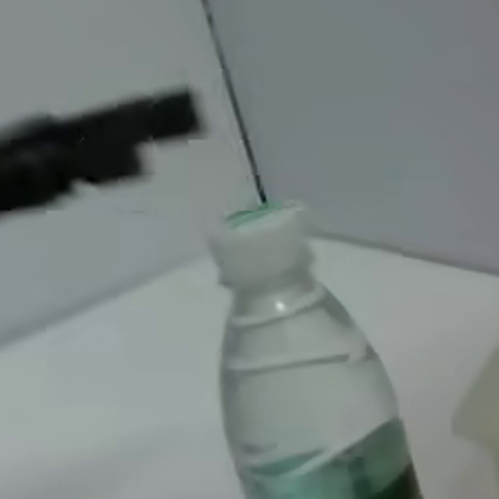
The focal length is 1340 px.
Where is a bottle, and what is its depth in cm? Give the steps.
Location: (318, 440)
Edge pixels: (243, 482), (404, 438)
Size in the image = √((404 - 243)² + (482 - 438)²) = 167 px
Physical size ≈ 5.7 cm
Distance from the camera = focal length · physical size / size in the image = 1340 · 5.7 / 167 = 45.7 cm
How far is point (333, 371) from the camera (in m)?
0.448
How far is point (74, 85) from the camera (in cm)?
98.1
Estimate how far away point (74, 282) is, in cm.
100.1
